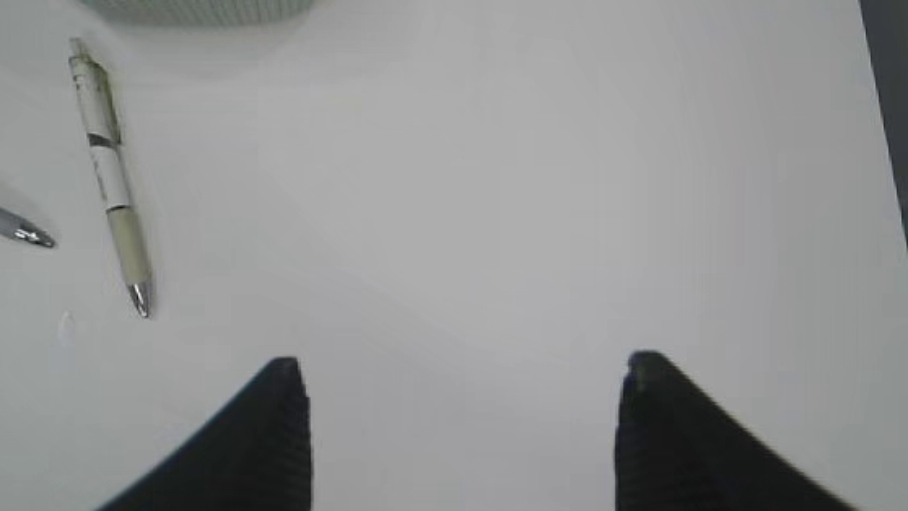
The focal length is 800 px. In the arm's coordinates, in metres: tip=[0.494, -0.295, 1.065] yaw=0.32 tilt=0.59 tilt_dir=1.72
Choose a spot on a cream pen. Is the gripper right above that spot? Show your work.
Cream pen: pixel (109, 181)
Spot straight below the gripper: (384, 349)
Offset right in the picture ≈ -0.136 m
Offset up in the picture ≈ 0.083 m
Picture right, in the arm's axes = (cos(yaw), sin(yaw)) = (cos(0.32), sin(0.32)) = (0.949, 0.315)
Picture up, in the arm's axes = (-sin(yaw), cos(yaw)) = (-0.315, 0.949)
Move = offset right × picture right + offset up × picture up = -0.136 × (0.949, 0.315) + 0.083 × (-0.315, 0.949) = (-0.155, 0.036) m
Goal = tip + move = (0.494, -0.295) + (-0.155, 0.036) = (0.339, -0.259) m
Distance to move = √((-0.155)² + 0.036²) = 0.159 m
Lined up (within 0.02 m)? 0.159 ≥ 0.02, so no
